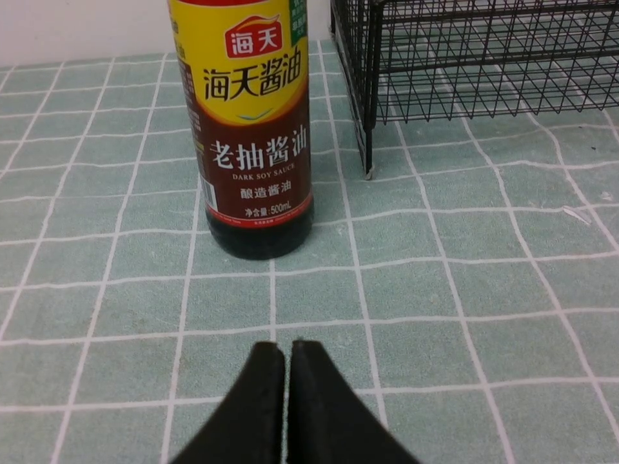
Q: What depth would a depth sensor at the camera report for the surface at (495, 335), in cm? Format: JSON
A: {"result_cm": 29.0}
Q: Guess how far the surface at (93, 142) is from the lens. Report lengths in cm. Format: JSON
A: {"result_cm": 42.9}
Q: Find the depth of the surface at (596, 208). Report lengths in cm. Format: JSON
A: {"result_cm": 35.8}
Q: Measure the straight-line distance from the surface at (495, 335) to the surface at (607, 167). Report lengths in cm. Format: JSON
A: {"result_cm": 16.8}
Q: What's the depth of the surface at (137, 419) in this frame, in cm? Format: JSON
A: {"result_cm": 25.6}
Q: If I'm looking through this camera, how far away is the surface at (415, 366), in cm? Format: JSON
A: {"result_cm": 27.7}
